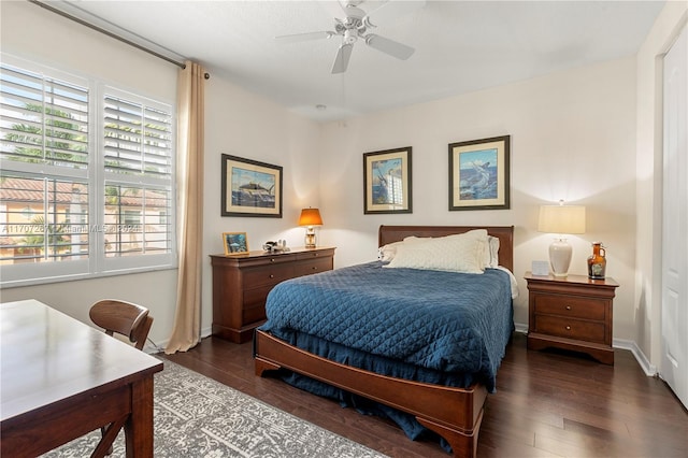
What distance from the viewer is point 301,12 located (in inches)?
97.4

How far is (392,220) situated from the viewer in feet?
14.9

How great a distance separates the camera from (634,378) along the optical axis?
2.54m

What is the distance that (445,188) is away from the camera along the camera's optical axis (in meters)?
4.14

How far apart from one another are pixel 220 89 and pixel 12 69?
5.69 ft

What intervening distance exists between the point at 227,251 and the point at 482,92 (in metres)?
3.47

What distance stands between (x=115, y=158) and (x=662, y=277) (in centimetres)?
452

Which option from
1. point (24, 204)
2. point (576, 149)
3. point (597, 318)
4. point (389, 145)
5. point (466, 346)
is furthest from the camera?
point (389, 145)

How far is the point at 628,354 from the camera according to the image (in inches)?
120

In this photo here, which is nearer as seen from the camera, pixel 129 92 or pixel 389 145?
pixel 129 92

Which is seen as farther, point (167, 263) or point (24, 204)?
point (167, 263)

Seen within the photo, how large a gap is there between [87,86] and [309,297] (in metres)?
2.42

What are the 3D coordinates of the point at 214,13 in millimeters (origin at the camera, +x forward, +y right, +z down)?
(2488, -978, -1627)

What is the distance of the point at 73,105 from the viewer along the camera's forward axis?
2.54 meters

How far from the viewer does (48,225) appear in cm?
239

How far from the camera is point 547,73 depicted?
351 centimetres

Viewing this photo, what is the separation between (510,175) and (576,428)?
8.47ft

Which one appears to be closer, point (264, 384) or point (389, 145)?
point (264, 384)

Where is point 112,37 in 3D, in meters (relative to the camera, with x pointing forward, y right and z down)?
(2.75, -1.93, -1.60)

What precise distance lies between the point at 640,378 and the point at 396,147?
3.39m

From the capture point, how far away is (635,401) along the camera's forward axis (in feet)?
7.22

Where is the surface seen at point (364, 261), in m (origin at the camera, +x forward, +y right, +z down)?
(4.80, 0.31, 0.48)

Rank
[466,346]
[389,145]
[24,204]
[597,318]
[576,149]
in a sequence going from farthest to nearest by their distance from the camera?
[389,145] → [576,149] → [597,318] → [24,204] → [466,346]
